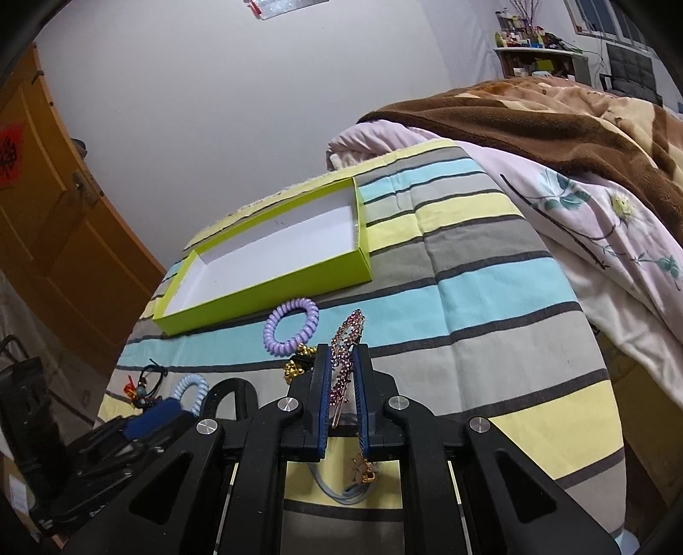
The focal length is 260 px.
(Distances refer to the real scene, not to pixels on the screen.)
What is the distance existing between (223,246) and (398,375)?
324 millimetres

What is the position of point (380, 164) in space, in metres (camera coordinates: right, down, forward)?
(0.064, -0.188, 0.370)

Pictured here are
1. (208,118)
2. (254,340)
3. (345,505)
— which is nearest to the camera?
(345,505)

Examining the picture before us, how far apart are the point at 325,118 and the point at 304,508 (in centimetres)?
144.4

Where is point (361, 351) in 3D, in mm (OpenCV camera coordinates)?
(9, 27, 108)

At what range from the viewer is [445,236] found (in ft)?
0.677

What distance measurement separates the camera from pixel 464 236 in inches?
7.78

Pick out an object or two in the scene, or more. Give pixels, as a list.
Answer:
- floral quilt [597,239]
- pink rhinestone hair clip [348,342]

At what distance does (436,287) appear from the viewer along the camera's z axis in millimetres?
181

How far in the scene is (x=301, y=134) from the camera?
116.6 cm

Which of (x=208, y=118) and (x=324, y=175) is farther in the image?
(x=208, y=118)

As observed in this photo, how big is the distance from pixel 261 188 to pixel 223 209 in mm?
230

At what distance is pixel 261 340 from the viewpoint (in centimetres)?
21.9

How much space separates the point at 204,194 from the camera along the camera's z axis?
115.7 cm

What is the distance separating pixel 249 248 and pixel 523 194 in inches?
15.56

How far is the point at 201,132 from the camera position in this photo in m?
0.972

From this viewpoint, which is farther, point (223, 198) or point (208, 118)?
point (223, 198)

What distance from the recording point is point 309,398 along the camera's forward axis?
0.081 metres
